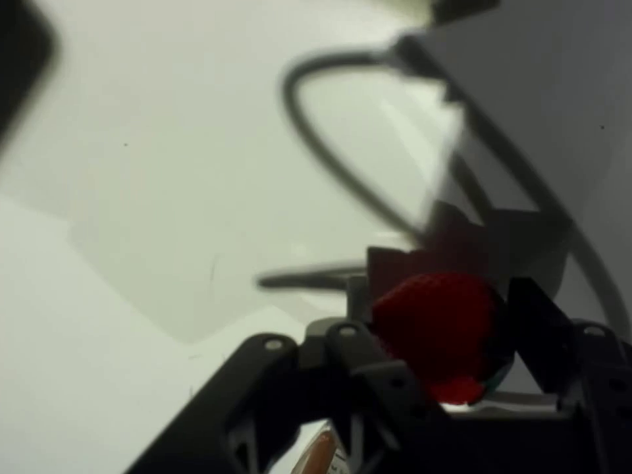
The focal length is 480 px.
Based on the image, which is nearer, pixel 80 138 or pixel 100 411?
pixel 80 138

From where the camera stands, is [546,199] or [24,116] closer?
[546,199]

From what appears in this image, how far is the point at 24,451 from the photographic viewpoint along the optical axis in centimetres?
34.8

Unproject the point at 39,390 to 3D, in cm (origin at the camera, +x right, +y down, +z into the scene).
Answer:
(-16.9, 9.4, 31.1)

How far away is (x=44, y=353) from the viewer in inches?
11.56

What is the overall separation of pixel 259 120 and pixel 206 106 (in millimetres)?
23

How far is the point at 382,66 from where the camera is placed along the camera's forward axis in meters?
0.162

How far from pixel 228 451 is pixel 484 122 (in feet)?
0.413

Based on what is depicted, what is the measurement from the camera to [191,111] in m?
0.195

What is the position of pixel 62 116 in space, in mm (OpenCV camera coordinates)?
(-109, -52, 219)

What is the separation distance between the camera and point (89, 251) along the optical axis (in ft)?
0.809

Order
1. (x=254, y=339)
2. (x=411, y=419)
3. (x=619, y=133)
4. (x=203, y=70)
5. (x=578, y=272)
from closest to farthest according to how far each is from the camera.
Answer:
1. (x=411, y=419)
2. (x=254, y=339)
3. (x=619, y=133)
4. (x=578, y=272)
5. (x=203, y=70)

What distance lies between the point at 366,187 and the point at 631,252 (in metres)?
0.094

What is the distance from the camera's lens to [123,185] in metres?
0.222

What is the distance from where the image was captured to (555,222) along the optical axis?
0.528 ft

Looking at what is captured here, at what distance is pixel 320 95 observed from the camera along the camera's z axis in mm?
173

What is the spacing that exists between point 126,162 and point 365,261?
0.368ft

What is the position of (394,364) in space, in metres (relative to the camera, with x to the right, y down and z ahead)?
(0.017, 0.027, 0.102)

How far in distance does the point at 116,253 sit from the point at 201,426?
0.168 meters

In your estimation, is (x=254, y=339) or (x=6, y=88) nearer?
(x=254, y=339)

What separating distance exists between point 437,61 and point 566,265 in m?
0.084

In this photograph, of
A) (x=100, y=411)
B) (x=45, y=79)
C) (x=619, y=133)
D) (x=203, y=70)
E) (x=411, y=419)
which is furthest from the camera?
(x=100, y=411)

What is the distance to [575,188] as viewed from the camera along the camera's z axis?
0.155 metres
